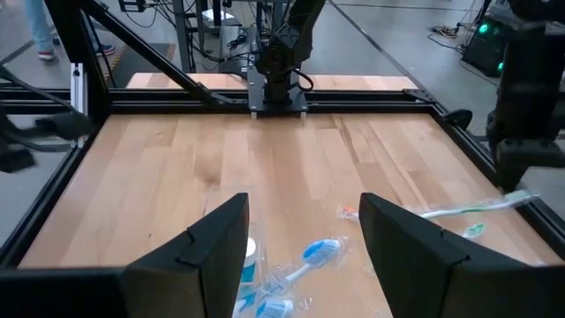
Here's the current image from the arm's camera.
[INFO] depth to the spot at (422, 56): 324.9 cm
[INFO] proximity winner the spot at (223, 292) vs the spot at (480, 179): the spot at (223, 292)
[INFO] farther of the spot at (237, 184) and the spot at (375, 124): the spot at (375, 124)
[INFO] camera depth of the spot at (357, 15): 429.2 cm
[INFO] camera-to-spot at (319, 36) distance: 351.4 cm
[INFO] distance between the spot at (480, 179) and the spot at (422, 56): 323.8 cm
